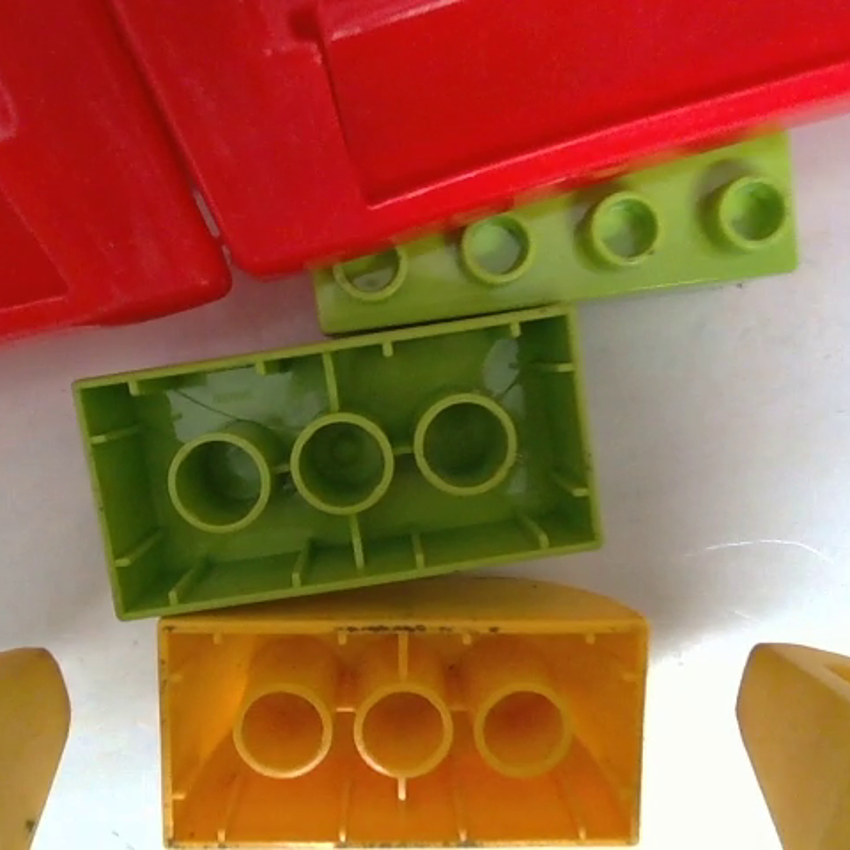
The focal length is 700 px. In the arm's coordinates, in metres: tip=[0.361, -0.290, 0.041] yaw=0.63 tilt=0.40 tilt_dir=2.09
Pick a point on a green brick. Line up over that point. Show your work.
Green brick: at (236, 468)
Spot straight below the gripper: (400, 683)
Offset right in the image: about -0.023 m
Offset up in the image: about 0.028 m
Image right, in the arm's axes = (cos(yaw), sin(yaw)) = (cos(0.63), sin(0.63)) = (0.808, 0.589)
Image up, in the arm's axes = (-sin(yaw), cos(yaw)) = (-0.589, 0.808)
Move = offset right * image right + offset up * image up = -0.023 * (0.808, 0.589) + 0.028 * (-0.589, 0.808) = (-0.035, 0.009) m
New position = tip + move = (0.361, -0.290) + (-0.035, 0.009) = (0.326, -0.281) m
Length of the move = sqrt((-0.035)^2 + 0.009^2) = 0.036 m
Lined up already (within 0.02 m)? 0.036 >= 0.02, so no
